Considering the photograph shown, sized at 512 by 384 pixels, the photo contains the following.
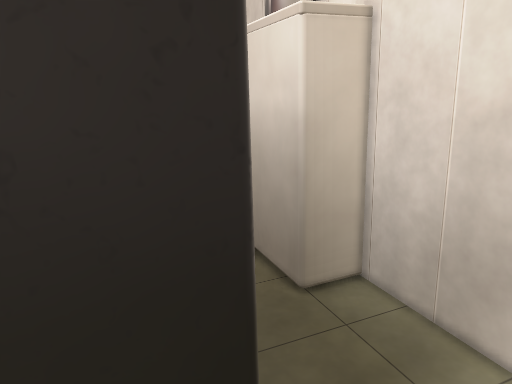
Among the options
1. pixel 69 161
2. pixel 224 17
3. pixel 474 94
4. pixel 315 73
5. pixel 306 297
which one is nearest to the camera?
pixel 69 161

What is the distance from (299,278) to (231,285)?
2.591 feet

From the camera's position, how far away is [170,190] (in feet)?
1.577

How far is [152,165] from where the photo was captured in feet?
1.526

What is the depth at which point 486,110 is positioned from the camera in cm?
87.6

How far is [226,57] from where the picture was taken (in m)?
0.472

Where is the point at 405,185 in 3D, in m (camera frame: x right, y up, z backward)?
(0.441, 0.019, -1.135)

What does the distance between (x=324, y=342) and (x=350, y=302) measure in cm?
22.8

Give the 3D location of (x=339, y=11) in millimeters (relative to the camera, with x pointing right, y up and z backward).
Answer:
(244, 527, -1124)

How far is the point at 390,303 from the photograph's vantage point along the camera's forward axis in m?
1.208

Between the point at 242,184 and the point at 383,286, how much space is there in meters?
0.943

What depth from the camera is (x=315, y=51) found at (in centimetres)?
112.2

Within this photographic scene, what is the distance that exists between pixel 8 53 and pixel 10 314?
0.935 ft

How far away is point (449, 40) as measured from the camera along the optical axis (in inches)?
37.01

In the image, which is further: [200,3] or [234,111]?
[234,111]

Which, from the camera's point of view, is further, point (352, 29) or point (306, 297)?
point (306, 297)

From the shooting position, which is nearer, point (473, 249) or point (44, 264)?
point (44, 264)

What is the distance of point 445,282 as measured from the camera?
1.045 metres

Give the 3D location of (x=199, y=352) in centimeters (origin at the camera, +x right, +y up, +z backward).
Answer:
(-8.1, -22.9, -54.9)

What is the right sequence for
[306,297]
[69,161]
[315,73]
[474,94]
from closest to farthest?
1. [69,161]
2. [474,94]
3. [315,73]
4. [306,297]

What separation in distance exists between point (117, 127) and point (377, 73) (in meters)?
0.959

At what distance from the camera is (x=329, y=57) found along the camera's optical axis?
1144mm

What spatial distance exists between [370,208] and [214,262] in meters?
0.888
